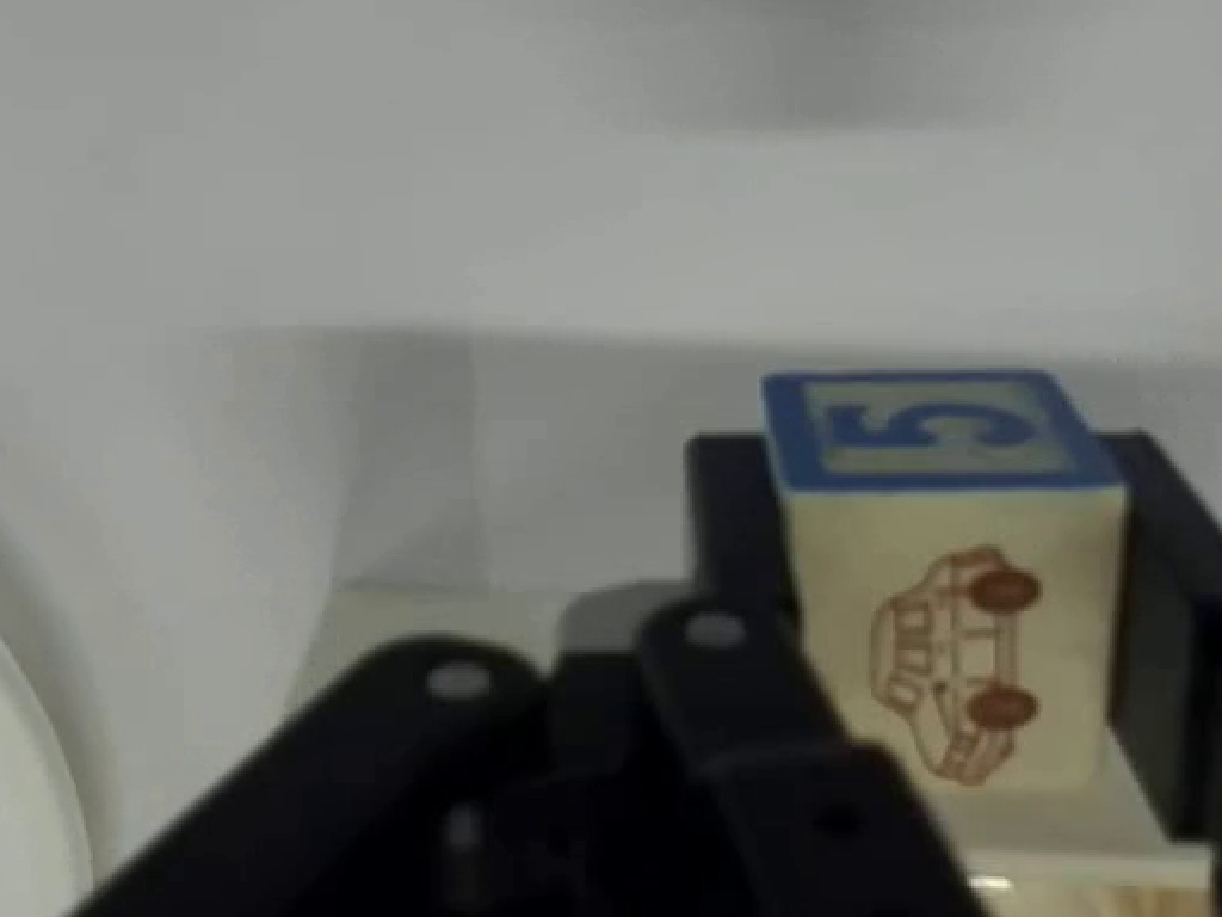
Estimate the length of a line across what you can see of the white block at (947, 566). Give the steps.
Real span: about 4.1 cm
Edges: (943, 370), (952, 795)
Apparent span = sqrt((952 - 943)^2 + (795 - 370)^2) = 425 px
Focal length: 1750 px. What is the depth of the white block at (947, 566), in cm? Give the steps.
Distance = focal length * real span / apparent span = 1750 * 4.1 / 425 = 16.9 cm
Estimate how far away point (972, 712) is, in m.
0.158
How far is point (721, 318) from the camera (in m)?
0.242
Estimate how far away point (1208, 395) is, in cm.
24.4
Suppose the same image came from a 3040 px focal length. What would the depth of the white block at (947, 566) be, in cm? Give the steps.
Distance = focal length * real span / apparent span = 3040 * 4.1 / 425 = 29.3 cm
